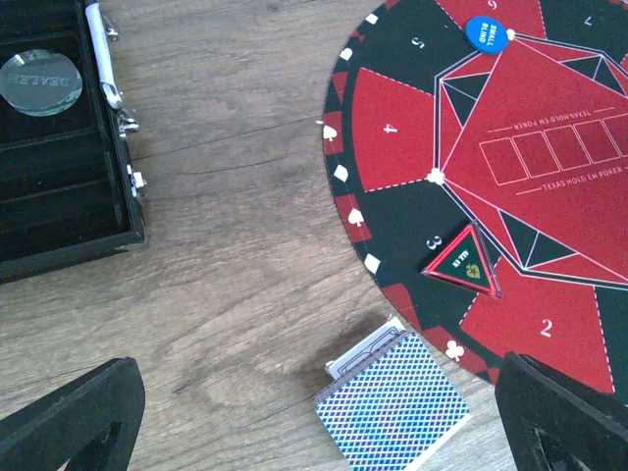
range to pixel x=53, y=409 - 6.8 centimetres
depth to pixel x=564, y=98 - 40.0 centimetres
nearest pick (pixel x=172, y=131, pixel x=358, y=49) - Pixel x=172, y=131
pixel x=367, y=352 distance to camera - 27.9 centimetres
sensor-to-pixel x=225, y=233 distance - 31.1 centimetres
